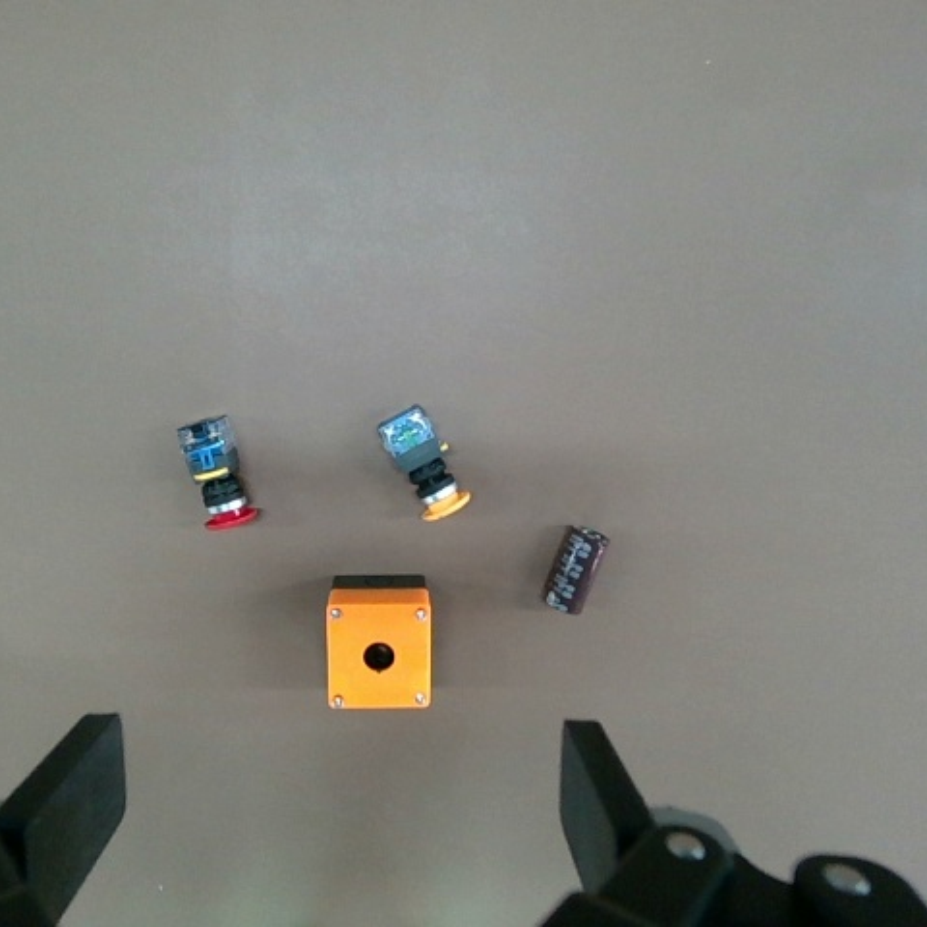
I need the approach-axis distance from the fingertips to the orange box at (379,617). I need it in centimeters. It's 34.7cm.
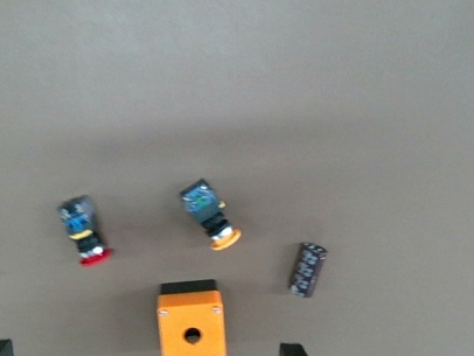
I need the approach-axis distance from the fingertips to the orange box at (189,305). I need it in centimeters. It's 34.0cm.
